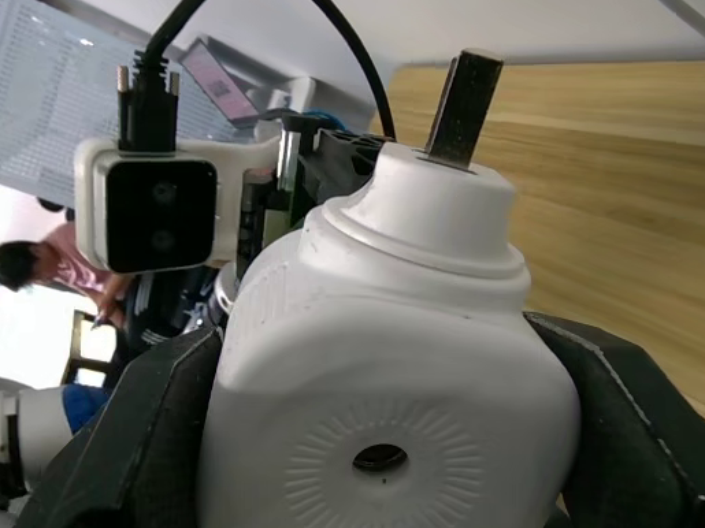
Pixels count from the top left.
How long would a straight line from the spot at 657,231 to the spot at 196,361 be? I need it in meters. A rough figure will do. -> around 0.35 m
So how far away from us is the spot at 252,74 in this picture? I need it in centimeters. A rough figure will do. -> around 115 cm
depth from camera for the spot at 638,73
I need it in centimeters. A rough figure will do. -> around 39 cm
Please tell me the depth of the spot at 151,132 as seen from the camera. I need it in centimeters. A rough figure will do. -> around 19 cm
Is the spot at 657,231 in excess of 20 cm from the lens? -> yep
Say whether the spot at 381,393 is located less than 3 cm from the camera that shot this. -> nope
